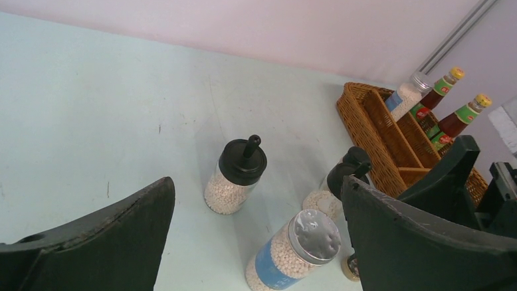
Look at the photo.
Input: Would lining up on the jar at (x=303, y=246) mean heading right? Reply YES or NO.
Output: YES.
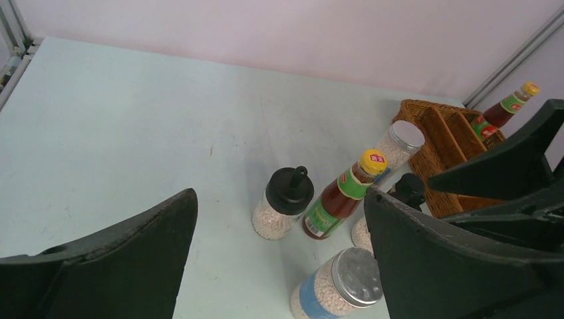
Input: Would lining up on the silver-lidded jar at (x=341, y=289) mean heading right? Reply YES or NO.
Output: YES.
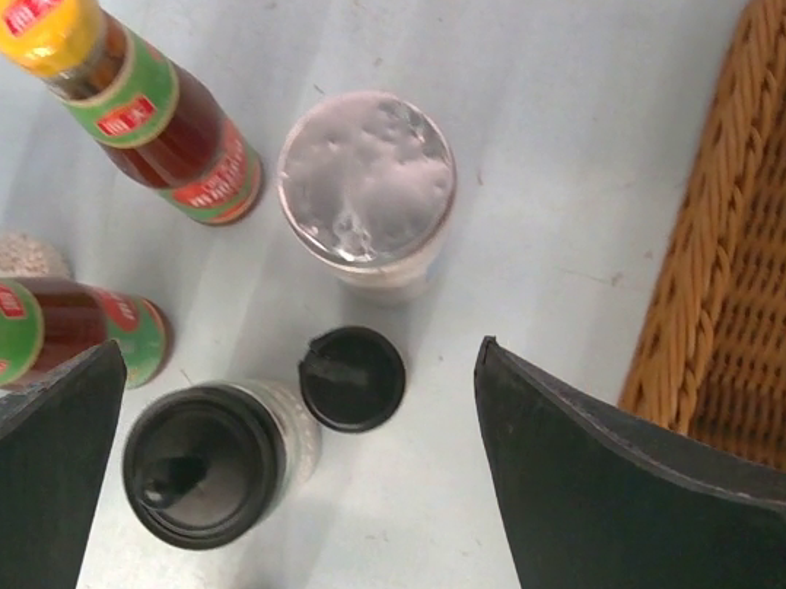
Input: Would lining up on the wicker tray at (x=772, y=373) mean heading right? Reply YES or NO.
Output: YES.
